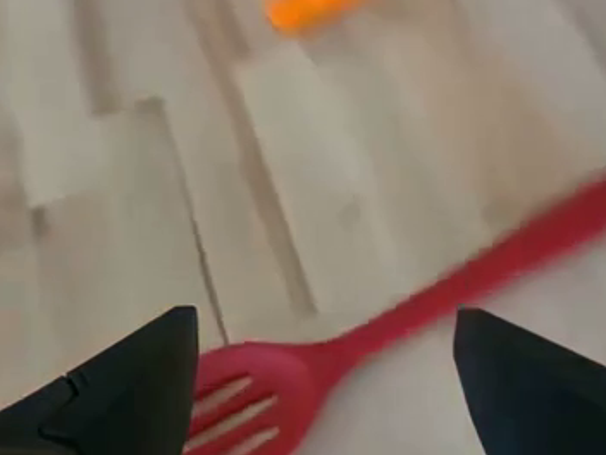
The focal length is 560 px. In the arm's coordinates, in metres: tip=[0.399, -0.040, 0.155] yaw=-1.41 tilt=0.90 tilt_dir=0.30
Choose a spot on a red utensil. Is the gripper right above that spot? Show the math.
Red utensil: pixel (281, 376)
Going straight down, the gripper lands at: (361, 451)
Gap right in the image ≈ -0.030 m
Gap up in the image ≈ 0.027 m
Image right, in the arm's axes = (cos(yaw), sin(yaw)) = (cos(-1.41), sin(-1.41)) = (0.160, -0.987)
Image up, in the arm's axes = (-sin(yaw), cos(yaw)) = (0.987, 0.160)
Move = gap right × image right + gap up × image up = -0.030 × (0.160, -0.987) + 0.027 × (0.987, 0.160) = (0.022, 0.034) m
Target = tip + move = (0.399, -0.040) + (0.022, 0.034) = (0.421, -0.006) m
Distance to move = √(0.022² + 0.034²) = 0.040 m
Lined up (within 0.02 m)? 0.040 ≥ 0.02, so no
